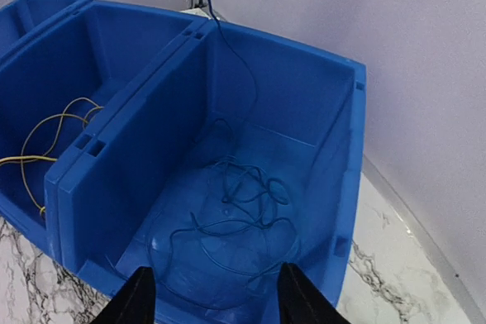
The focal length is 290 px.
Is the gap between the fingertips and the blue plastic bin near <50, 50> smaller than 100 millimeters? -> no
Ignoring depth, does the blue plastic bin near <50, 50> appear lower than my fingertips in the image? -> no
